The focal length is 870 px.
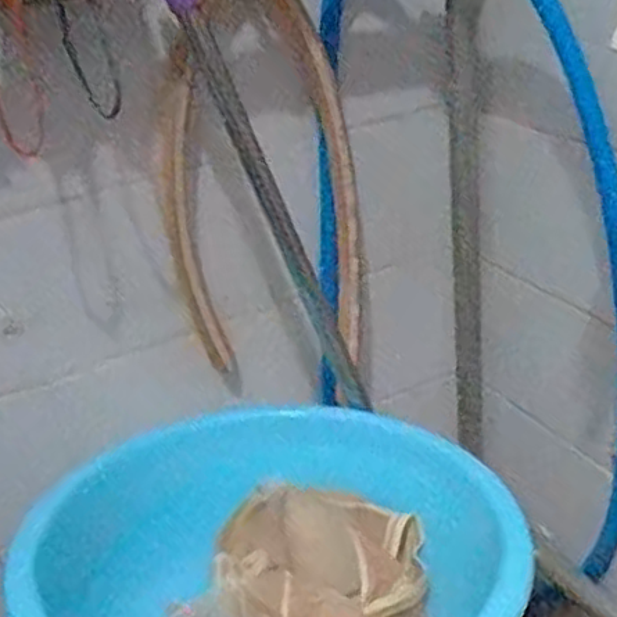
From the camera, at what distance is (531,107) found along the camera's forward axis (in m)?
0.774

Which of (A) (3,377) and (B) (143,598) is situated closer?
(B) (143,598)

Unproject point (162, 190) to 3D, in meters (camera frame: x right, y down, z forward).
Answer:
(-0.123, -0.100, 0.731)

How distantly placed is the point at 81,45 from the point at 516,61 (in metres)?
0.367

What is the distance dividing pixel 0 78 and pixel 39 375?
292 mm

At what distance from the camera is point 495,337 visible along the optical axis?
91.2cm

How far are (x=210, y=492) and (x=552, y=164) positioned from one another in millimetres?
430

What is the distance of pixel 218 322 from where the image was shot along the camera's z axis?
805 millimetres

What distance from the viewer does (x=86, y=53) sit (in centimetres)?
61.8

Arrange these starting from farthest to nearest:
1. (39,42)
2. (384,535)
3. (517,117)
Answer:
(517,117), (384,535), (39,42)

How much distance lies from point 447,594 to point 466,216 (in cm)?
37.1

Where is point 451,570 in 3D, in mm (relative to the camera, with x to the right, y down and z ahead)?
(104, 190, 629)

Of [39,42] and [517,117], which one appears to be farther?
[517,117]

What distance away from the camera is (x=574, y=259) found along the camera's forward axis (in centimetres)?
84.8

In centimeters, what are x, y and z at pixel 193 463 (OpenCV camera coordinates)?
(-9.3, 12.6, 70.2)

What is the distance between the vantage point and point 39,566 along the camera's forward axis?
1.883 ft

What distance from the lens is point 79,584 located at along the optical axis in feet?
1.933

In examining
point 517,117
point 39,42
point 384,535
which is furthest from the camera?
point 517,117

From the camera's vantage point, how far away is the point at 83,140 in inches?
26.06

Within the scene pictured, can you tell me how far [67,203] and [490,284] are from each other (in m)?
0.426

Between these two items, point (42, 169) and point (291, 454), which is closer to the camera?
point (42, 169)

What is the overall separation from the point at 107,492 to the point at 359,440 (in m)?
0.220

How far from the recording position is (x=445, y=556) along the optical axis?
645 millimetres
